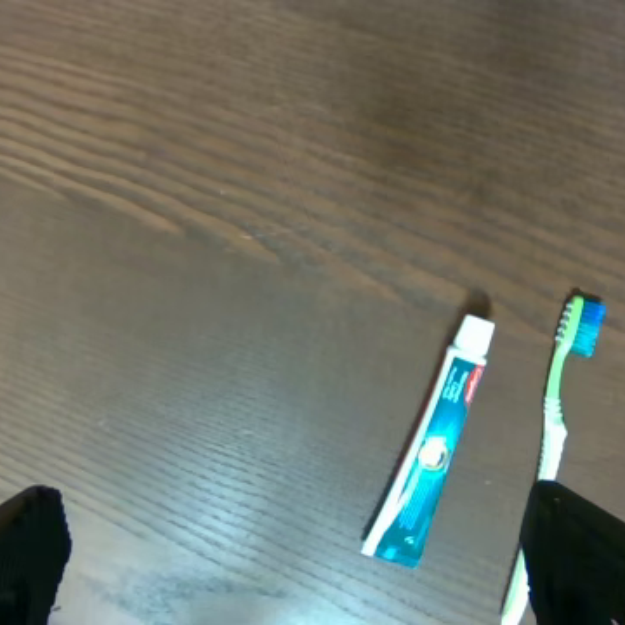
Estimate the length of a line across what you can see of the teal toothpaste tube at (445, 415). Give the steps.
Physical size ≈ 14.3 cm
Endpoints: (388, 560), (484, 320)
Size in the image = √((484 - 388)² + (560 - 320)²) = 258 px
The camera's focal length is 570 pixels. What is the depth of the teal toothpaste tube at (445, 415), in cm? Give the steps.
Depth = focal length · physical size / size in the image = 570 · 14.3 / 258 = 31.6 cm
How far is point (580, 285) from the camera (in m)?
0.307
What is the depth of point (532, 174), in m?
0.309
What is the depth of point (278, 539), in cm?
32.6
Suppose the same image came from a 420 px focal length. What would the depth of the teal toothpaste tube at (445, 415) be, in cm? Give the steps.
Depth = focal length · physical size / size in the image = 420 · 14.3 / 258 = 23.3 cm
